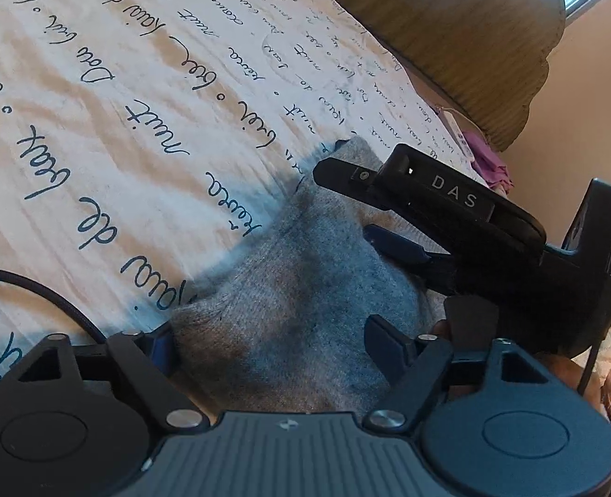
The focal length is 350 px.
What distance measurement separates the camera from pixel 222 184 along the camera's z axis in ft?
0.627

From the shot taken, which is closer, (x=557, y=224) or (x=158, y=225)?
(x=158, y=225)

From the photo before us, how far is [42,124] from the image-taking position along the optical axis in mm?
124

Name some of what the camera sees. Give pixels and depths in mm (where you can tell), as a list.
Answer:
- small grey knit garment (291, 297): 175 mm
- black cable (14, 278)

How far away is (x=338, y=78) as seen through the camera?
39.7 centimetres

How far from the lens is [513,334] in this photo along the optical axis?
137mm

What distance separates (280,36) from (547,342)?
0.389 metres

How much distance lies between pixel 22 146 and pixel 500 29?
4.983ft

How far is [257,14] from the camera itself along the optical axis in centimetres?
34.1

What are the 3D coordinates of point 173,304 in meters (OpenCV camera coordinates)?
(-0.058, 0.025, 0.143)

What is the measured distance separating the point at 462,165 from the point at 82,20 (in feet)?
2.114

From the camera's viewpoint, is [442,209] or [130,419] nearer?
[130,419]

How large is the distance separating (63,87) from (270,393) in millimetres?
190

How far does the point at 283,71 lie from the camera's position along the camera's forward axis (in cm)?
30.8

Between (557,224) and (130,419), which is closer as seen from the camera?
(130,419)

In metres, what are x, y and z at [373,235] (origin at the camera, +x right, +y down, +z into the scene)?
(0.052, -0.010, 0.257)

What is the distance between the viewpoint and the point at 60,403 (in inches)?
2.12

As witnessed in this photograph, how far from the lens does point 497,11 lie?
917 millimetres
